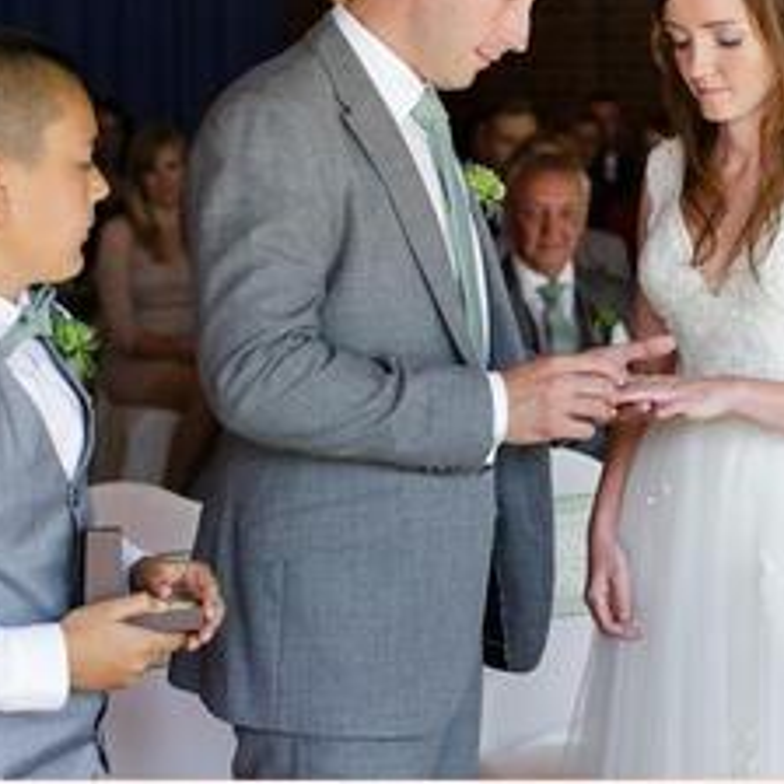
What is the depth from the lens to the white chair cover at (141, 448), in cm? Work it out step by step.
Opposite edges: (94, 417), (180, 417)
Real size across the view: about 23.8 cm
Size in pixels = 180 - 94 = 86 px
Focal length: about 2490 px
Distance from the camera = focal length * real size / size in pixels = 2490 * 23.8 / 86 = 689.1 cm
